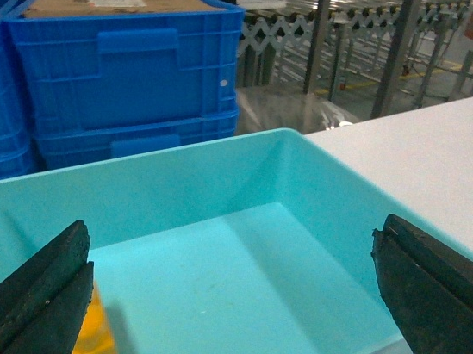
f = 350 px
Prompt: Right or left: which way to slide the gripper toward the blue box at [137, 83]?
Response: Left.

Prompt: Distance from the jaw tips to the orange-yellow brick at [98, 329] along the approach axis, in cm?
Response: Approximately 6.3cm.

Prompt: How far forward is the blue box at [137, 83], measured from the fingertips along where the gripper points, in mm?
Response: Approximately 407mm.

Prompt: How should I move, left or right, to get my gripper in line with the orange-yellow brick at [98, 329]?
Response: Left.

